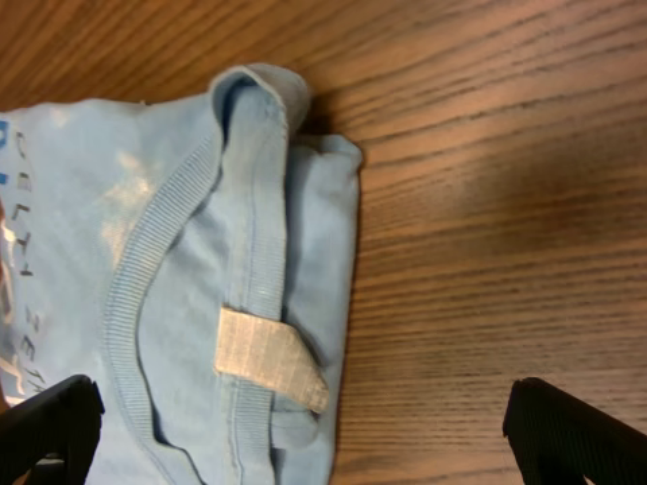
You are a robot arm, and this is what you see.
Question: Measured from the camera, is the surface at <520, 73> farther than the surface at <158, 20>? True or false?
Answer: False.

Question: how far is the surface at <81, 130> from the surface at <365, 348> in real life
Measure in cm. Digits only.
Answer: 15.1

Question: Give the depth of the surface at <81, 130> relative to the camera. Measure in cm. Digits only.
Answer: 17.9

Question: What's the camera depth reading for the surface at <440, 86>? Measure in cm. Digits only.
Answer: 15.7

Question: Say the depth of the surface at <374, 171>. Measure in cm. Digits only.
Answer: 17.2

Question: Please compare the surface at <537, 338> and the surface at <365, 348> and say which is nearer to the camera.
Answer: surface at <537, 338>

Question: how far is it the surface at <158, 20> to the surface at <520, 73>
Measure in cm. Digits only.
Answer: 15.8

